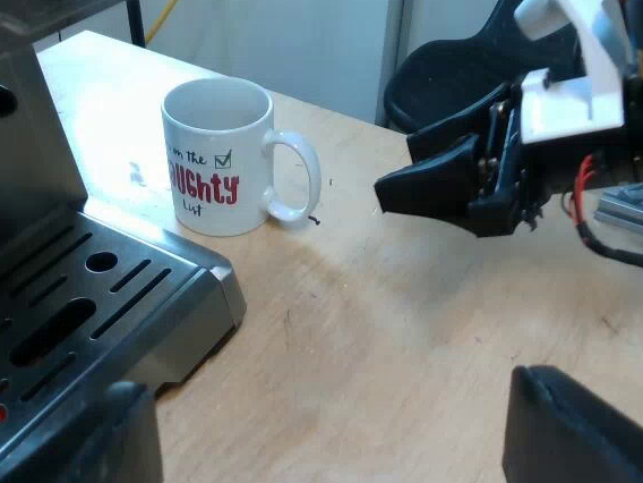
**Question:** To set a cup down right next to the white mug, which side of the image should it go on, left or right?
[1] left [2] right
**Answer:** [1]

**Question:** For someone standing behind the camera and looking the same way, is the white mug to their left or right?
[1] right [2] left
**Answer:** [2]

